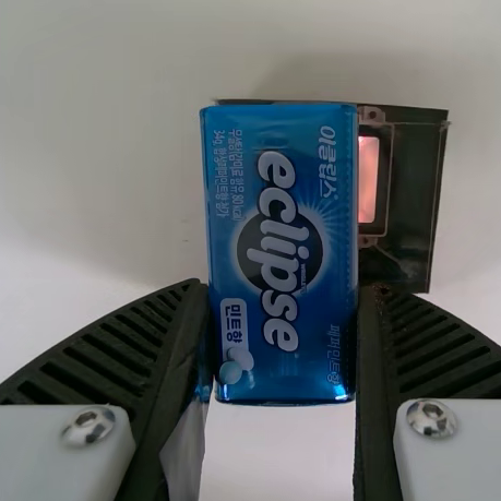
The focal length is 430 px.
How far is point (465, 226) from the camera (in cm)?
13.8
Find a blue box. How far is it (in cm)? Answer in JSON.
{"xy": [281, 160], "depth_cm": 10.2}
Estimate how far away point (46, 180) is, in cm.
13.3
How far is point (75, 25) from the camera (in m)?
0.121
